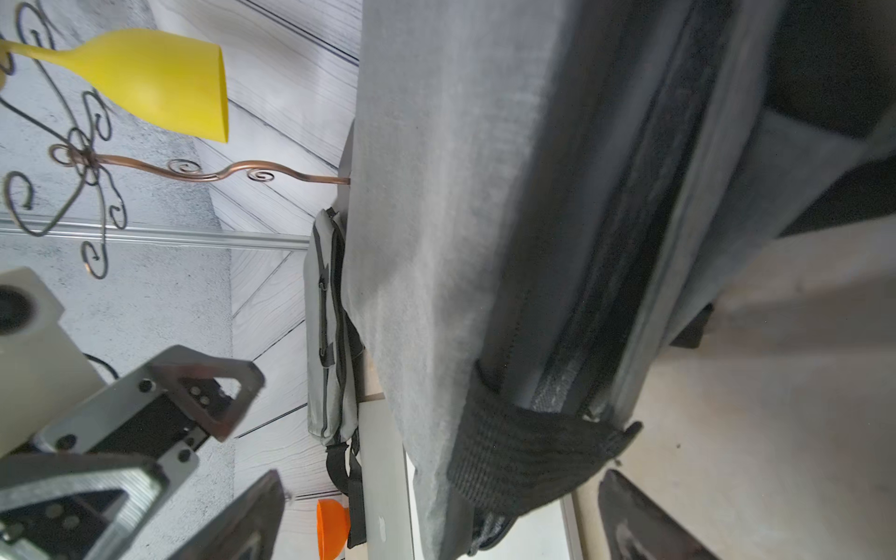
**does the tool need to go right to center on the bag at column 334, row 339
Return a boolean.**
False

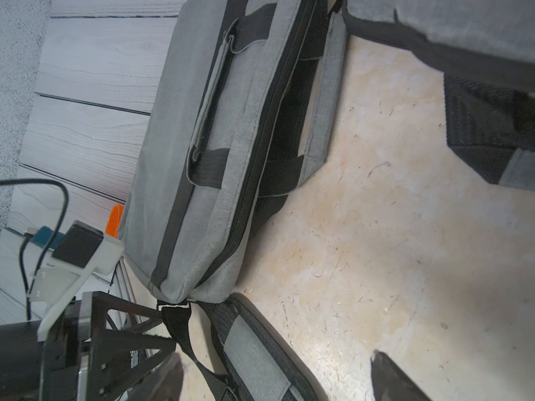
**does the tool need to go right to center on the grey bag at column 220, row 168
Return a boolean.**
False

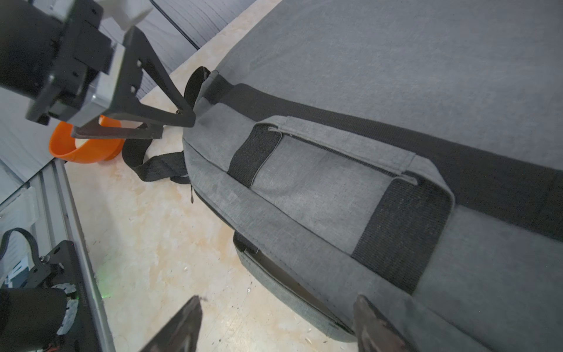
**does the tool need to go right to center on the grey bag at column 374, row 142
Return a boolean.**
True

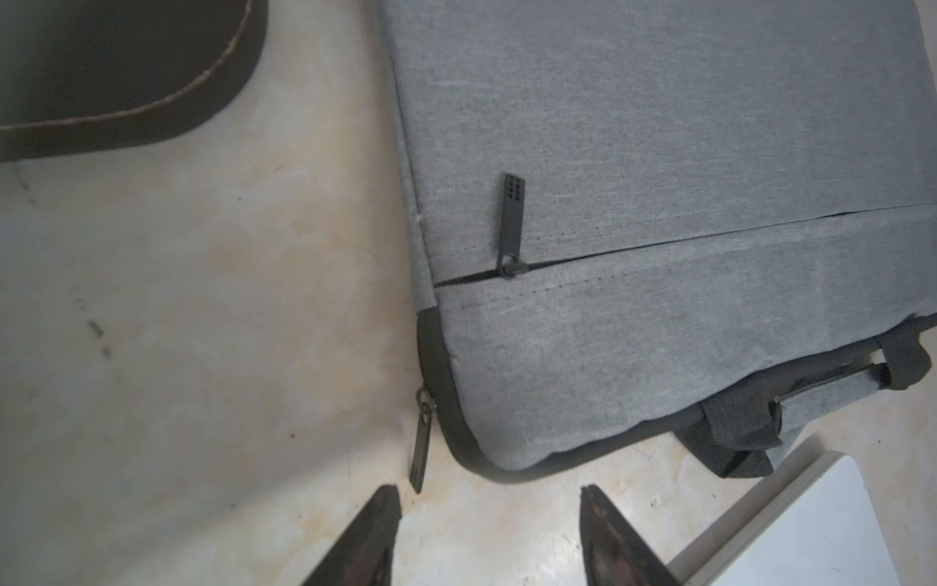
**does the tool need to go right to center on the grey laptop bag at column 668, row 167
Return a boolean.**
True

